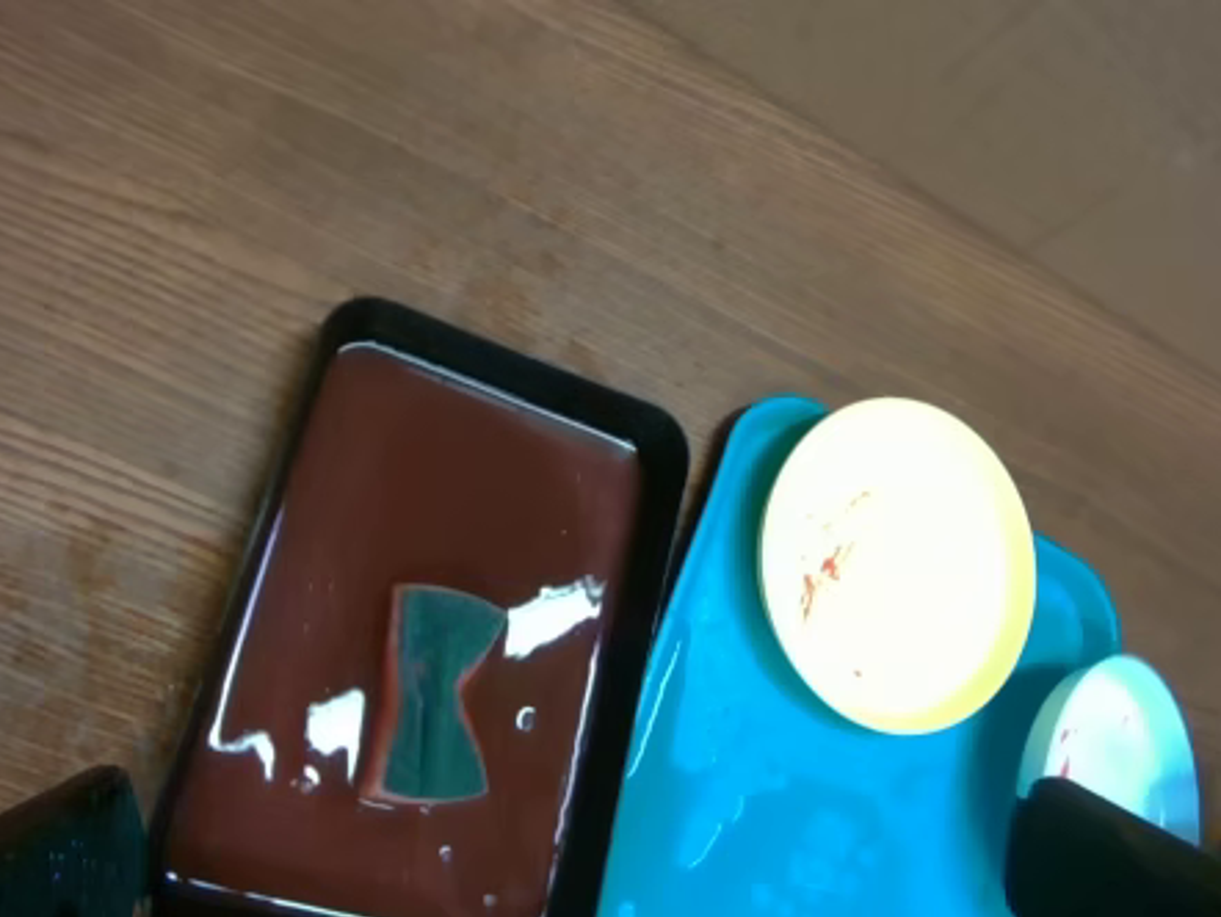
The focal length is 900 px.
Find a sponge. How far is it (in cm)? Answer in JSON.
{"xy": [424, 771], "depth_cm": 40.5}
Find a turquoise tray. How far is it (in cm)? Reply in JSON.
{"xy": [805, 868], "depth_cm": 47.2}
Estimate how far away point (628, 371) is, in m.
0.493
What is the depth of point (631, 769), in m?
0.446
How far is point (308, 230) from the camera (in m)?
0.439
